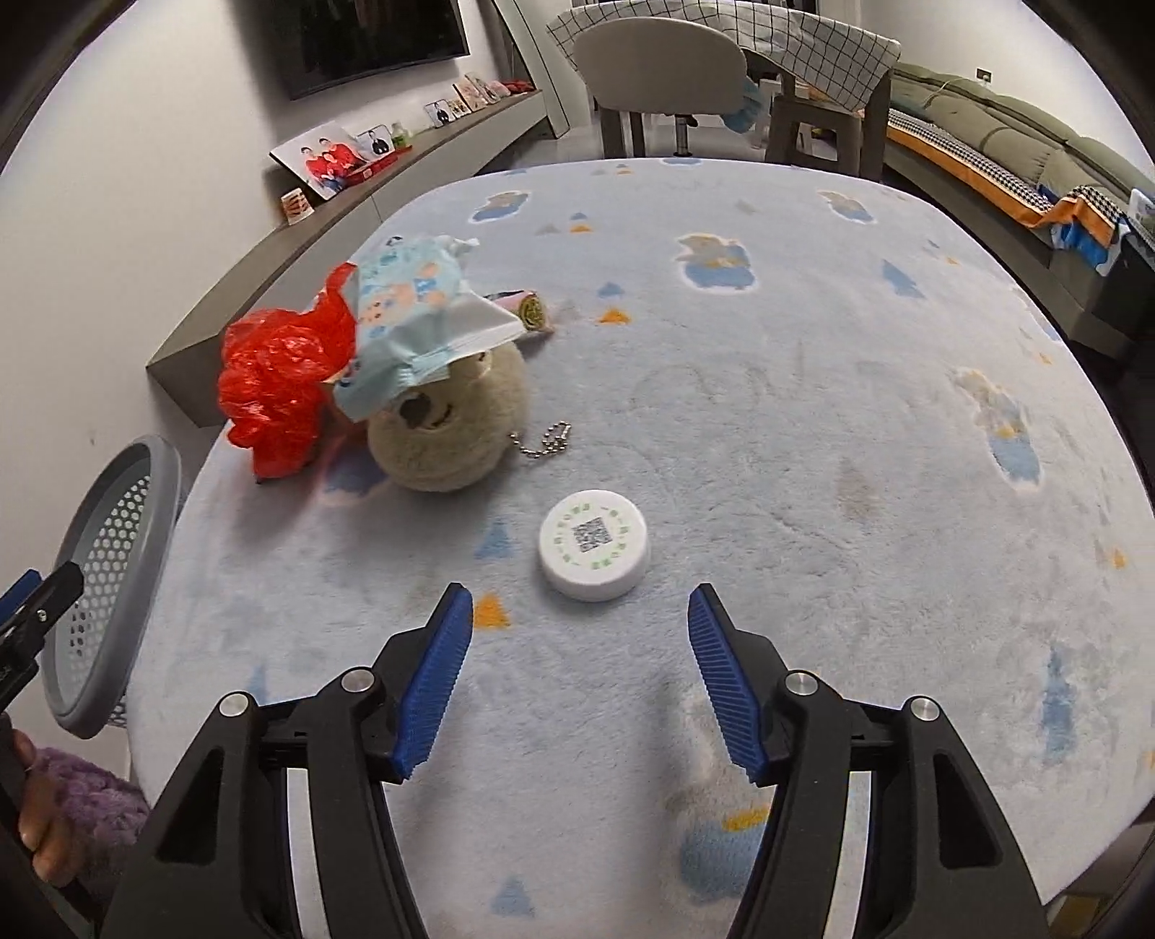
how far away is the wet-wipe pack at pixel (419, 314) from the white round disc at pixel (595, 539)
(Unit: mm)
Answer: 99
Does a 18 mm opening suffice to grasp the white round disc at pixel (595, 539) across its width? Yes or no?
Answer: No
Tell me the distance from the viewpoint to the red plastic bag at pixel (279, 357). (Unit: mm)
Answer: 162
